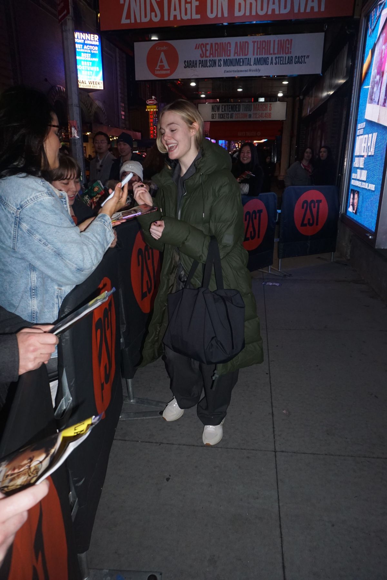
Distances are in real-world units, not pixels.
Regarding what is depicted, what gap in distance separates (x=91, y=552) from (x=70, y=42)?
7.24 metres

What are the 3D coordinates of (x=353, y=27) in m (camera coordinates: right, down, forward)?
(3.02, -4.97, 7.02)

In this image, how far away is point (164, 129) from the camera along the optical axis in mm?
2357

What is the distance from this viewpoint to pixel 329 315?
462 cm

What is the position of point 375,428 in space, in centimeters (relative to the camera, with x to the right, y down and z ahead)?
(133, 101, 270)

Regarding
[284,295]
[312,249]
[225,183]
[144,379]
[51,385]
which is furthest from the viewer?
[312,249]

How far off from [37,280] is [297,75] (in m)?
8.10

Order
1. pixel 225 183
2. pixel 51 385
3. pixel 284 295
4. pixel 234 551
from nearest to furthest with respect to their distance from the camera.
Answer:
1. pixel 51 385
2. pixel 234 551
3. pixel 225 183
4. pixel 284 295

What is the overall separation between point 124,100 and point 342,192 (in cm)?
1748

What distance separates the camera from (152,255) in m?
3.36

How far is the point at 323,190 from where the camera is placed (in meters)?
6.80

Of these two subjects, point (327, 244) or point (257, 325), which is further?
point (327, 244)

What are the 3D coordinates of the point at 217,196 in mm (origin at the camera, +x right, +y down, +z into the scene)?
(143, -567, 2238)

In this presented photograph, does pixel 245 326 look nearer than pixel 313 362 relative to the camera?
Yes

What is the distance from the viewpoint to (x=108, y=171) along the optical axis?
20.9ft

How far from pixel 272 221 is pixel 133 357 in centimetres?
417

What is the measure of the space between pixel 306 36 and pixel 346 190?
314cm

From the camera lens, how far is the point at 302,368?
138 inches

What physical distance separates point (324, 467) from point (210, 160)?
2073 mm

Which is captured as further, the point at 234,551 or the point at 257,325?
the point at 257,325

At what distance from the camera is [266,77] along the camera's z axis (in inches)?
310

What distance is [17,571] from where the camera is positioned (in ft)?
2.82

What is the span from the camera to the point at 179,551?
1876 mm
